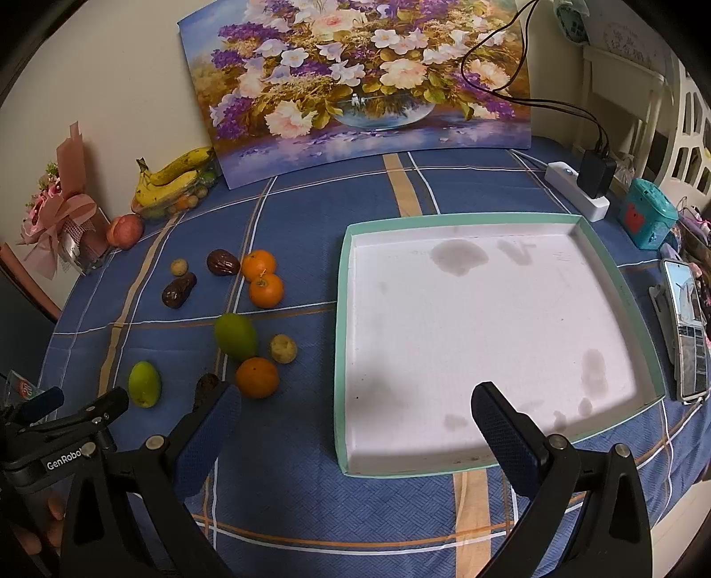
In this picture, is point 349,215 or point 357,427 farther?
point 349,215

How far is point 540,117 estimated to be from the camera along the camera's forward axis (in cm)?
38.2

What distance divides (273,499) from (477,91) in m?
0.591

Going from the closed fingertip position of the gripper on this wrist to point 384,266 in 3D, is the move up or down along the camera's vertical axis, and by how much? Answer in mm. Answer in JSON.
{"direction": "up", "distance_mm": 75}

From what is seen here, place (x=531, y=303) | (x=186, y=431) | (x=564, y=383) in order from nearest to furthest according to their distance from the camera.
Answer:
(x=186, y=431) → (x=564, y=383) → (x=531, y=303)

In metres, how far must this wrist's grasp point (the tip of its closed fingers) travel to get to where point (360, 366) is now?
0.085

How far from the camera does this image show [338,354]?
0.644ft

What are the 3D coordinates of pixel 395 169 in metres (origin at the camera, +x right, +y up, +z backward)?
(0.061, 0.203, -0.368)

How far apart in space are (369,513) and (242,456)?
11.0cm

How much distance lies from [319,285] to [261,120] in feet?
1.070

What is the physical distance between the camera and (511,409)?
0.258ft

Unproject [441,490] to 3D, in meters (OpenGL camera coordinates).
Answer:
(0.060, -0.128, -0.150)

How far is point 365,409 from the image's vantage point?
0.635 ft

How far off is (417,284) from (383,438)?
0.139 meters

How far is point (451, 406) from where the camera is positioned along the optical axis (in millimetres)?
182

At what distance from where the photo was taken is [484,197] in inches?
11.93

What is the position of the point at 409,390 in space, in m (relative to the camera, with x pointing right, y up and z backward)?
(0.042, -0.064, -0.196)

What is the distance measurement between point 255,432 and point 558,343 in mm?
268

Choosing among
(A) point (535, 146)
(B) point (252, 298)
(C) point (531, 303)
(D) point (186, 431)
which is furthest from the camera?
(A) point (535, 146)

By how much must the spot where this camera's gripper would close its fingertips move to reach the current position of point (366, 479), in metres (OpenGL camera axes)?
(0.007, -0.086, -0.035)

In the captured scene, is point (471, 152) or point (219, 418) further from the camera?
point (471, 152)

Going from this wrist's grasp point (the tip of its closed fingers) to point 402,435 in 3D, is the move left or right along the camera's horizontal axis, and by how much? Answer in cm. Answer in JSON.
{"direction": "right", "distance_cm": 3.3}

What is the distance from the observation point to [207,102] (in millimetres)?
321

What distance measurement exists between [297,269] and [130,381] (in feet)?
0.738

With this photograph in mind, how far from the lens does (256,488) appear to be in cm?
16.8

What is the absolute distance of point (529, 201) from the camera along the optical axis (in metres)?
0.292

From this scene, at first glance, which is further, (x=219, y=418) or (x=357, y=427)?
(x=357, y=427)
